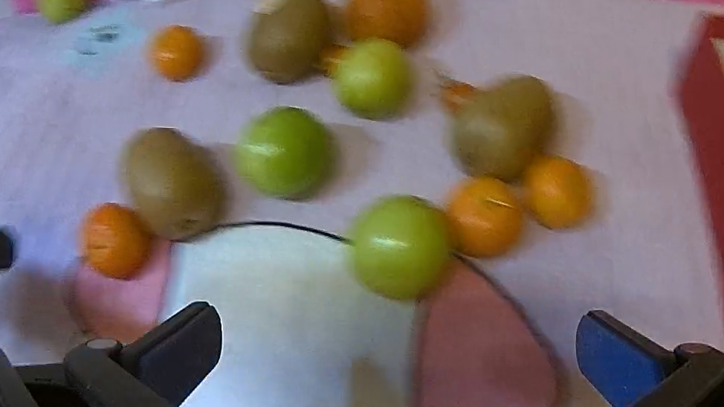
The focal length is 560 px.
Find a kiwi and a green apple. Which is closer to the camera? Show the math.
Kiwi: pixel (169, 174), depth ≈ 29.0 cm
Green apple: pixel (401, 251), depth ≈ 26.1 cm
Depths: 26.1 < 29.0
Answer: green apple
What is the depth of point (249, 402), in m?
0.262
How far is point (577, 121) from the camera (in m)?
0.333
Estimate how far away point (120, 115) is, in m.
0.359
